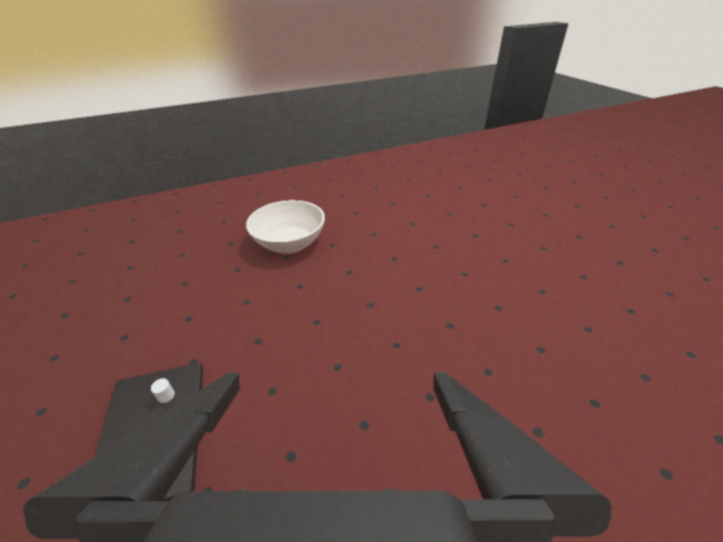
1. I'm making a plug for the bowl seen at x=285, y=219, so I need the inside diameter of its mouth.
Approx. 8.4 centimetres.
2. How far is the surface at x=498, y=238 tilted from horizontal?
Approx. 0 deg.
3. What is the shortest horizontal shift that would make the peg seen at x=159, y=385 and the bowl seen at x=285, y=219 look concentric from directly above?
Approx. 21.7 centimetres.
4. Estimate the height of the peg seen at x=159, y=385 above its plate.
Approx. 1.3 centimetres.
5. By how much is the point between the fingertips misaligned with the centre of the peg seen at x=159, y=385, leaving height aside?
Approx. 15.1 centimetres.
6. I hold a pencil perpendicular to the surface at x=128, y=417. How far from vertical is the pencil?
Approx. 0 deg.
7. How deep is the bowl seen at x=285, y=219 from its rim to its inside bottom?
Approx. 2.7 centimetres.
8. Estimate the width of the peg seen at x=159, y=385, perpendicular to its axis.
Approx. 1.2 centimetres.
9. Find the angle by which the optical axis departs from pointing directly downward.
Approx. 50 deg.
